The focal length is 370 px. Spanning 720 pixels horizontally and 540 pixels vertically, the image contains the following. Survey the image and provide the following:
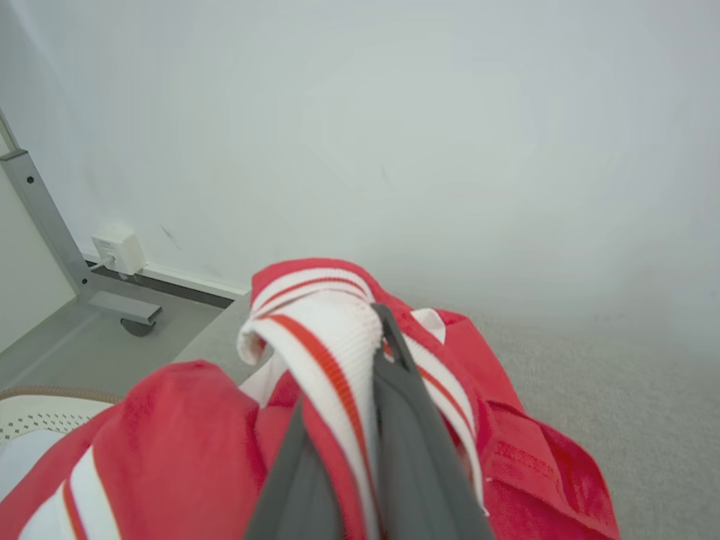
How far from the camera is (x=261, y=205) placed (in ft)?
2.008

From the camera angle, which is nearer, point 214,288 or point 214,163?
point 214,163

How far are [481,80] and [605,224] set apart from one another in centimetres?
23.0

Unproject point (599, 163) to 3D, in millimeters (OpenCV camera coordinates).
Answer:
(265, -118, 403)

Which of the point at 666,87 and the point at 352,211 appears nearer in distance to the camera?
the point at 666,87

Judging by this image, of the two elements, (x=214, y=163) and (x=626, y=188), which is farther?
(x=214, y=163)

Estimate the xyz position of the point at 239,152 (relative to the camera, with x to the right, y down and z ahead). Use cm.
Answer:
(-18.6, -18.1, 55.9)

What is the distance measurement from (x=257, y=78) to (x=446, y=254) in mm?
357

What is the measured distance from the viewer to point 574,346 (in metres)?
0.260

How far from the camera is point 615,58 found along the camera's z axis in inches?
13.41

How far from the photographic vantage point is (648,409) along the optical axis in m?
0.218

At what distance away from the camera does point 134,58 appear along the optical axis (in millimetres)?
525

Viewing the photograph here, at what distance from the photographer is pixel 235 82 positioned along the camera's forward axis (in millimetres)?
487

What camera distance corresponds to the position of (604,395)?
0.226 metres

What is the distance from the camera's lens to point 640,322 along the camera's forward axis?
1.690 ft

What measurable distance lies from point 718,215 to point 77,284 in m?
1.138

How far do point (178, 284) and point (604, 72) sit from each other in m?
0.852

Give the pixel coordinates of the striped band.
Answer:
[317, 331]
